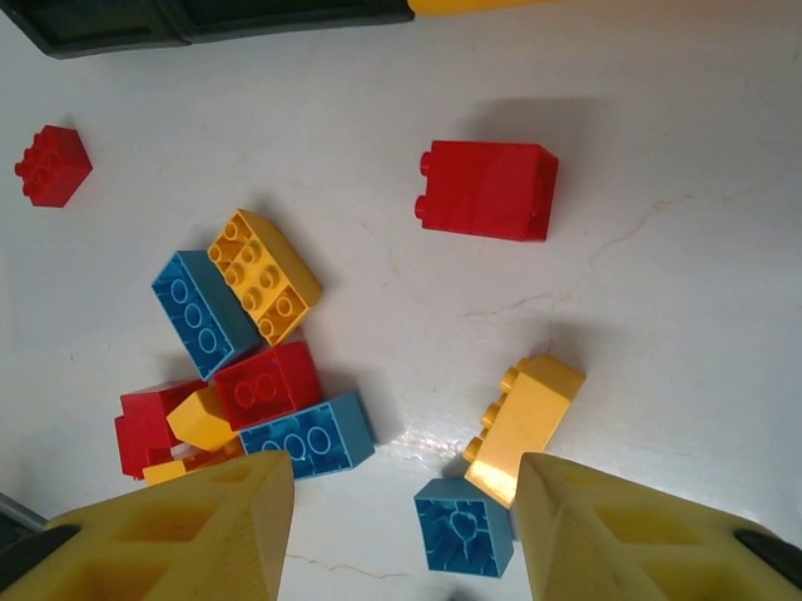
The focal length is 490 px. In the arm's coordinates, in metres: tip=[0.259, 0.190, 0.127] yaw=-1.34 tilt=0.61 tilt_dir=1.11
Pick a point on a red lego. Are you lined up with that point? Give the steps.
Red lego: at (489, 188)
Spot straight below the gripper: (521, 379)
Error right in the image ≈ -0.012 m
Error up in the image ≈ 0.064 m
Image right, in the arm's axes = (cos(yaw), sin(yaw)) = (cos(-1.34), sin(-1.34)) = (0.229, -0.973)
Image up, in the arm's axes = (-sin(yaw), cos(yaw)) = (0.973, 0.229)
Move = error right × image right + error up × image up = -0.012 × (0.229, -0.973) + 0.064 × (0.973, 0.229) = (0.060, 0.026) m
Target = tip + move = (0.259, 0.190) + (0.060, 0.026) = (0.319, 0.216) m
Length of the move = √(0.060² + 0.026²) = 0.065 m
Lined up (within 0.02 m)? 0.065 ≥ 0.02, so no
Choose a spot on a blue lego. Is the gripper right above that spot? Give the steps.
Blue lego: at (216, 331)
Spot straight below the gripper: (521, 379)
Error right in the image ≈ -0.161 m
Error up in the image ≈ 0.003 m
Image right, in the arm's axes = (cos(yaw), sin(yaw)) = (cos(-1.34), sin(-1.34)) = (0.229, -0.973)
Image up, in the arm's axes = (-sin(yaw), cos(yaw)) = (0.973, 0.229)
Move = error right × image right + error up × image up = -0.161 × (0.229, -0.973) + 0.003 × (0.973, 0.229) = (-0.034, 0.157) m
Target = tip + move = (0.259, 0.190) + (-0.034, 0.157) = (0.225, 0.347) m
Length of the move = √((-0.034)² + 0.157²) = 0.161 m
Lined up (within 0.02 m)? 0.161 ≥ 0.02, so no
